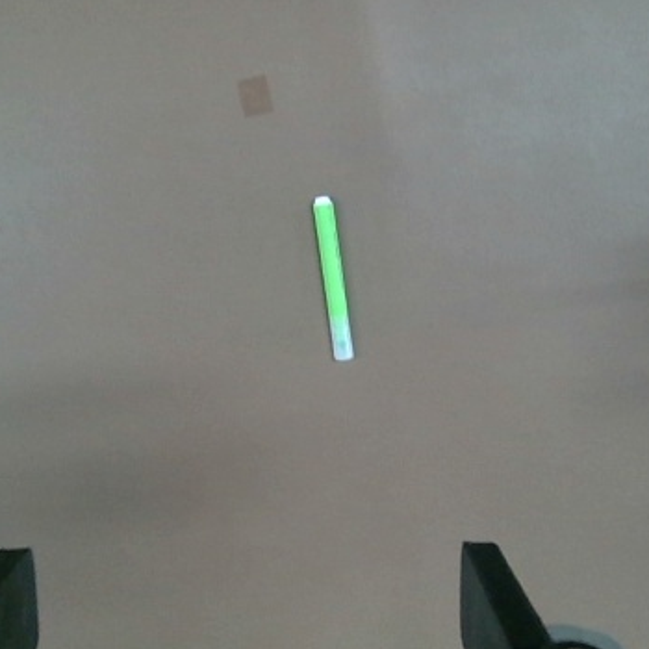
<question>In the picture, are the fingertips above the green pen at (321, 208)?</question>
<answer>no</answer>
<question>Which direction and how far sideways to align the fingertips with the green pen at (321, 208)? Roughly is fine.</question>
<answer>3 centimetres to the right</answer>
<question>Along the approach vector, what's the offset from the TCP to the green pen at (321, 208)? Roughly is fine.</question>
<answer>42 centimetres</answer>
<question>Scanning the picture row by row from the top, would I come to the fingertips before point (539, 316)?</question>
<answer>no</answer>
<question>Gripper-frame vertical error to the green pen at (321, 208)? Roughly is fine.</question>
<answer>9 centimetres up</answer>
